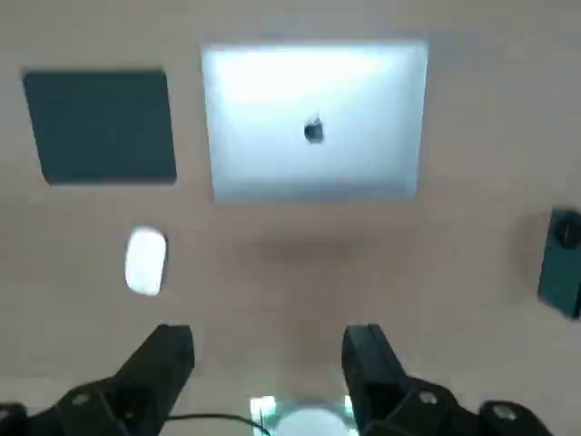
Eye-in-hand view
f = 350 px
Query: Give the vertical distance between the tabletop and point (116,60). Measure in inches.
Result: 0.0 inches.
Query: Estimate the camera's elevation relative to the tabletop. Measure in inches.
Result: 20.7 inches.
